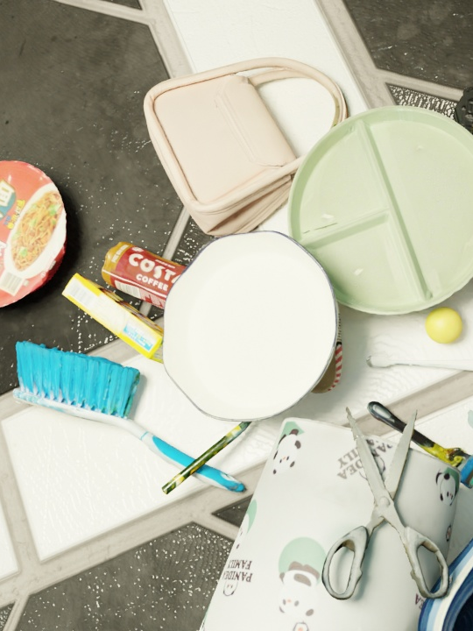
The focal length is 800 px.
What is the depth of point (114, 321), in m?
0.923
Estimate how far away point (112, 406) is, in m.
0.908
